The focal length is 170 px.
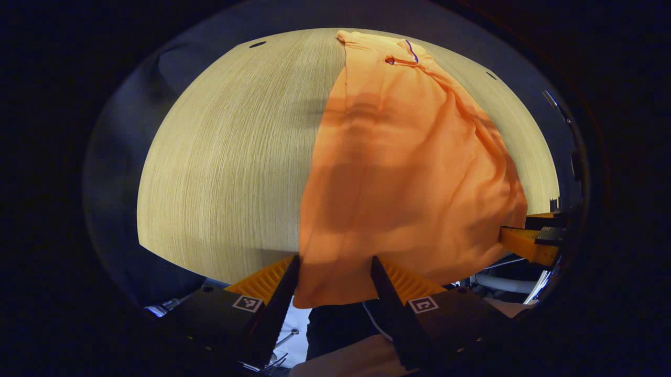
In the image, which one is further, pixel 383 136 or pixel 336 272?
pixel 383 136

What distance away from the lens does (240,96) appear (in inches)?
7.21

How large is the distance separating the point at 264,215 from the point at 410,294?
14.4 cm

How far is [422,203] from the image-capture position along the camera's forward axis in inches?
5.90

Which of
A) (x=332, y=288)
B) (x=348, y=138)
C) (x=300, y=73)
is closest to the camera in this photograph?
(x=332, y=288)

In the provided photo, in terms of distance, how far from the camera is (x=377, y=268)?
0.412ft

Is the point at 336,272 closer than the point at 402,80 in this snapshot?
Yes

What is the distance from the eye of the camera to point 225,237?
143 mm

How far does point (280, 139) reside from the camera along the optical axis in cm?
16.2

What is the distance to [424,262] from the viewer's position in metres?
0.14

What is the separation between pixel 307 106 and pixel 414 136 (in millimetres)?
131

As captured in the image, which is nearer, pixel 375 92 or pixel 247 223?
pixel 247 223

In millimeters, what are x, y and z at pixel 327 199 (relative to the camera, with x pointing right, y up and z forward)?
(-8, -7, 152)

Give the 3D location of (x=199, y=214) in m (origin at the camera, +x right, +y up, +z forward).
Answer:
(-0.159, -0.029, 0.147)

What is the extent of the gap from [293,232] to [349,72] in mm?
254

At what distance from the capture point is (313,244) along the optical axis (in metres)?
0.14

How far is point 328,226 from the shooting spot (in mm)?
148

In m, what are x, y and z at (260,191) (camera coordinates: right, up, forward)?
(-0.074, 0.002, 0.153)

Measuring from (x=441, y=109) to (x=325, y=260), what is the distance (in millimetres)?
260

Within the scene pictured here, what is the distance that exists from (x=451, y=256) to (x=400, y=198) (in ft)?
0.34

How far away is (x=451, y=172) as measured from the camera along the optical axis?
160 mm

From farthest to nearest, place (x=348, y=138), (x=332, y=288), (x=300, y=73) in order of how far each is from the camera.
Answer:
(x=300, y=73)
(x=348, y=138)
(x=332, y=288)

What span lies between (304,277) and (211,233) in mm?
116
